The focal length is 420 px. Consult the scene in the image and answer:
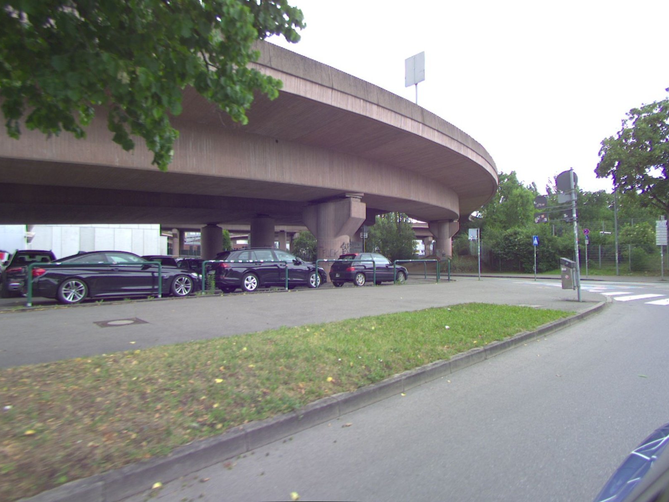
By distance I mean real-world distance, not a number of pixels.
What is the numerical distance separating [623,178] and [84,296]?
114 feet

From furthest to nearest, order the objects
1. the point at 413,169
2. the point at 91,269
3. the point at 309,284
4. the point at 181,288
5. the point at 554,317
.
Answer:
the point at 413,169
the point at 309,284
the point at 181,288
the point at 91,269
the point at 554,317

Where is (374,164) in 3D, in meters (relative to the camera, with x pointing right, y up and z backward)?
(2.37, 5.06, -25.20)

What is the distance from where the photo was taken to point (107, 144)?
13941mm

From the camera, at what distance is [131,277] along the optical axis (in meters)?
11.0

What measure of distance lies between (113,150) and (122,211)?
584 inches

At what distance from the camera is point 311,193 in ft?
77.4

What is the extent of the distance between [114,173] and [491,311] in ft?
45.1

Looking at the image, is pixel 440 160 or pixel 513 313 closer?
pixel 513 313

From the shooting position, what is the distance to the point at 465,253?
194 ft

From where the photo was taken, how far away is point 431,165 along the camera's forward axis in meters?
29.6

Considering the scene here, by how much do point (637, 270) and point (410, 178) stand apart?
69.8 feet

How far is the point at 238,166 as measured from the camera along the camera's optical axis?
1757 cm

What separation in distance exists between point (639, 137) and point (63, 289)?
37.8m

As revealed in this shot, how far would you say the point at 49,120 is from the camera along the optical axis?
447 cm

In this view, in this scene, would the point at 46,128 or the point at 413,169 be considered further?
the point at 413,169

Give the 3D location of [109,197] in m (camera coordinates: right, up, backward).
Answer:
(-13.38, 3.05, -23.89)

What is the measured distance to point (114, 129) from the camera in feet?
14.8

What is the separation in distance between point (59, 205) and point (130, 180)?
380 inches

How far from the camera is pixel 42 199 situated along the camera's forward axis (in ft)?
70.9

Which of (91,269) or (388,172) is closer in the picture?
(91,269)

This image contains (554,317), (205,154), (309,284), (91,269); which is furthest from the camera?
(205,154)

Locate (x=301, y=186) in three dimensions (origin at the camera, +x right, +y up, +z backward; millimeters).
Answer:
(-1726, 3193, -21127)
